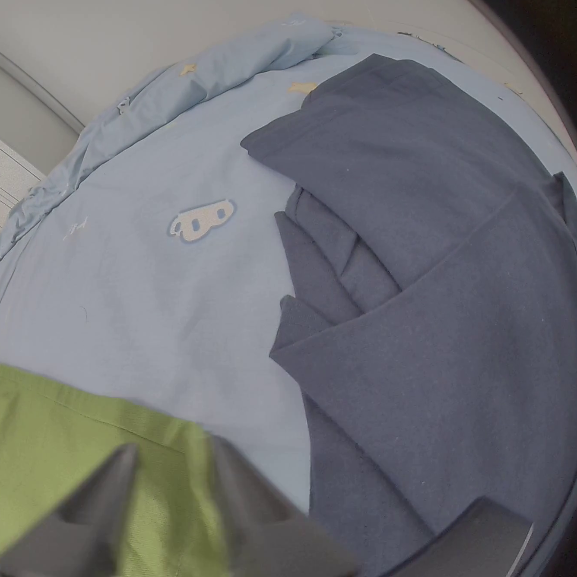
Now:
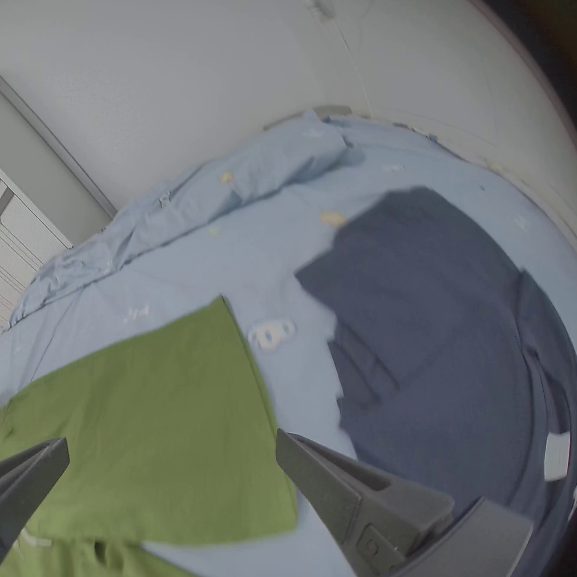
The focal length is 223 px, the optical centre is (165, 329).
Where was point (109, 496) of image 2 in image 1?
[9, 428]
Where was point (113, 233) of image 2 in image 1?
[73, 152]
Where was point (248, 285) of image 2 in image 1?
[187, 170]
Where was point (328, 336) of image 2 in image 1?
[278, 209]
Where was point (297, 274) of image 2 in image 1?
[244, 143]
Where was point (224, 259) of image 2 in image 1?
[170, 150]
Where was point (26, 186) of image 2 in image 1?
out of view
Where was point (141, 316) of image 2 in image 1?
[79, 229]
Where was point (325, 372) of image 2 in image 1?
[267, 261]
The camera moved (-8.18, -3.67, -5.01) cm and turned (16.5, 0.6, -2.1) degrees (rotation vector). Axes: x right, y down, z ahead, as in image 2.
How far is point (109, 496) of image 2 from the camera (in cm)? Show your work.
Match in image 1: (9, 428)
Lens distortion: too large to triangulate
Depth ≈ 17.2 cm
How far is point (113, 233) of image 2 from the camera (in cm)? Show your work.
Match in image 1: (73, 152)
Lens distortion: too large to triangulate
Depth ≈ 64.7 cm
